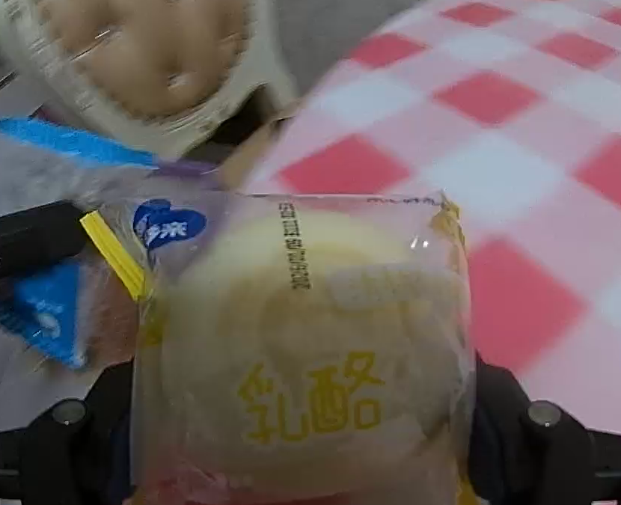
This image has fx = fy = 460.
Check whether the distance from the camera to pixel <449, 300> is below 0.039m. -> No
Tell me if the soft cake @ <309, 337> is beyond 0.041m from the camera. -> Yes
Guess how far pixel <36, 37> is from the lens. I need it in m. -> Approx. 0.462m
Distance from pixel <388, 133> to the soft cake @ <309, 337> in m? -> Approx. 0.169m
Give me the difference in range between pixel <388, 133> and pixel <295, 309>, the first being farther. I need it in m. -> Approx. 0.142m
Distance from pixel <449, 300> to pixel <387, 99> in m? -> Approx. 0.187m
